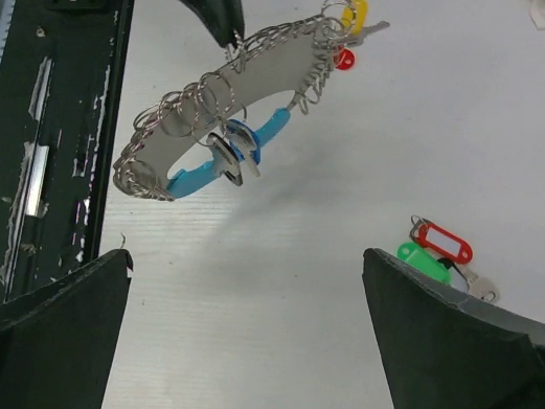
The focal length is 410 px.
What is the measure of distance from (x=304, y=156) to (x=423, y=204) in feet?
0.370

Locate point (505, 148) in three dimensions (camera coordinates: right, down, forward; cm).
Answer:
(21.4, -5.2, 38.5)

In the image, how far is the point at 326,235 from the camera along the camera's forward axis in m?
0.356

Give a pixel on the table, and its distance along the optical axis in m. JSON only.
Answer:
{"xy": [264, 315], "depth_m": 0.335}

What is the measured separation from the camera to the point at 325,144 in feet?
1.258

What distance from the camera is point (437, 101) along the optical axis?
0.399 meters

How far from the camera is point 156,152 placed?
8.27 inches

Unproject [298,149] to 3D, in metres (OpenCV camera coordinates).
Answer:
(0.024, -0.051, 0.381)

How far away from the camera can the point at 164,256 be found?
348mm

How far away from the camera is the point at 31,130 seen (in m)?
0.380

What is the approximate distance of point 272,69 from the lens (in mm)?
215

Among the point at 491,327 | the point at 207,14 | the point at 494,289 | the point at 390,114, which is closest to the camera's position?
the point at 491,327

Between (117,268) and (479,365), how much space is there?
4.14 inches

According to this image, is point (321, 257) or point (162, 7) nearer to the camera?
point (321, 257)

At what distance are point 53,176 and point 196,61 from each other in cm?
17.8

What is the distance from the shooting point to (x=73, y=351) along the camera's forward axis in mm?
99

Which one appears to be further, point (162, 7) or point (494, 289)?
point (162, 7)

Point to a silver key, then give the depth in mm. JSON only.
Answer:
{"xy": [234, 160], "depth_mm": 239}

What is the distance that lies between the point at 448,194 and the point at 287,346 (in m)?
0.195

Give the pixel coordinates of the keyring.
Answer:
(191, 179)
